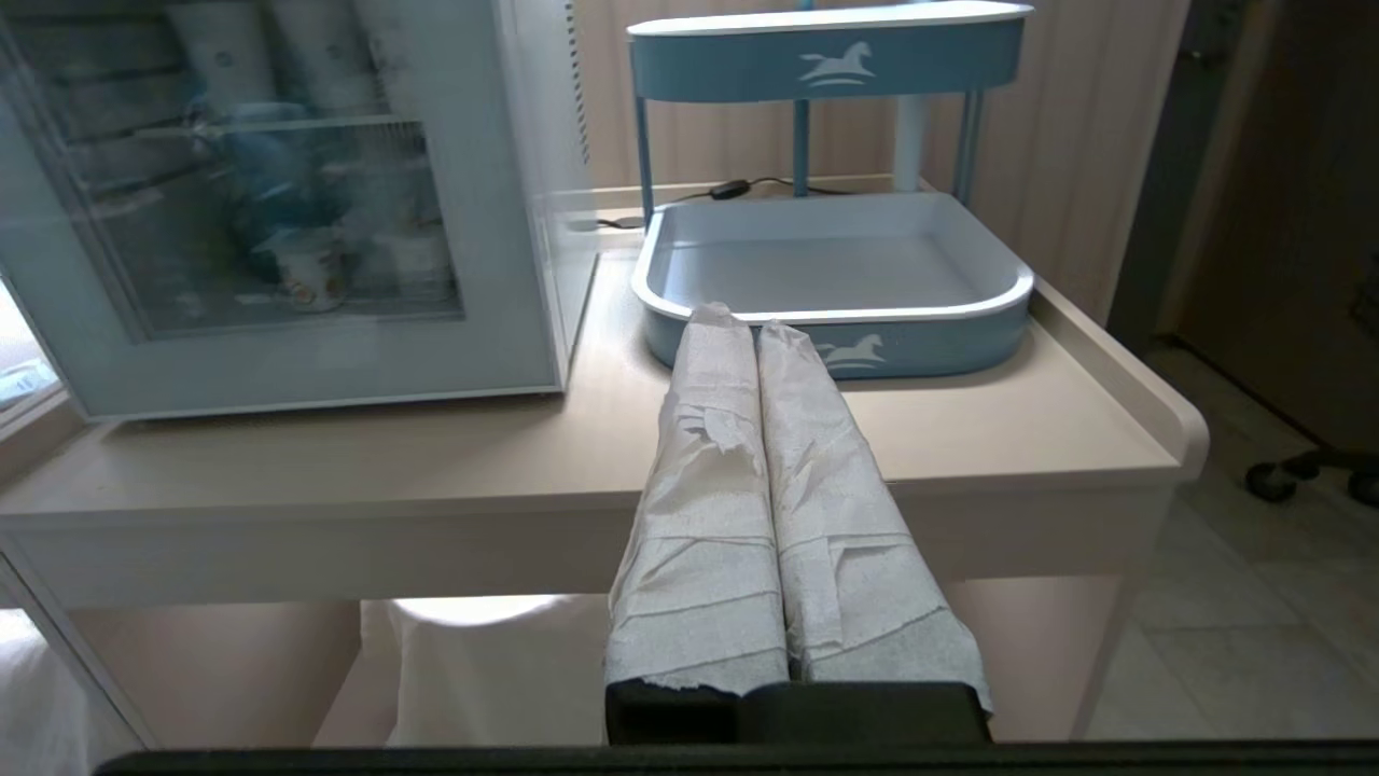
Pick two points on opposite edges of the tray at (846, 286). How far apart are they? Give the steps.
True size ≈ 33.0 cm
Edge pixels: (636, 294), (1033, 280)
Size in the image = √((1033 − 636)² + (294 − 280)²) = 397 px
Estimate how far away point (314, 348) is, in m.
0.52
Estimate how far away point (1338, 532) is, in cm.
159.3
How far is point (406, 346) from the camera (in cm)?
52.1
